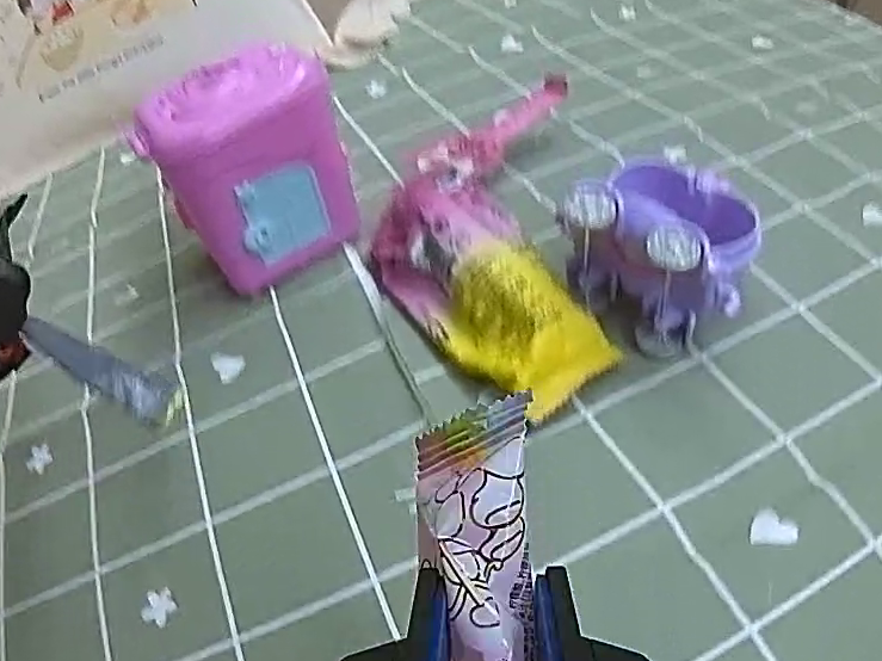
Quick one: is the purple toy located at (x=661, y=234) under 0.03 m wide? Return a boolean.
False
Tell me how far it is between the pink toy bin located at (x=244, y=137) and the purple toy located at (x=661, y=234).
0.169 m
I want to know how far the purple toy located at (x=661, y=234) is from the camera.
0.241 m from the camera.
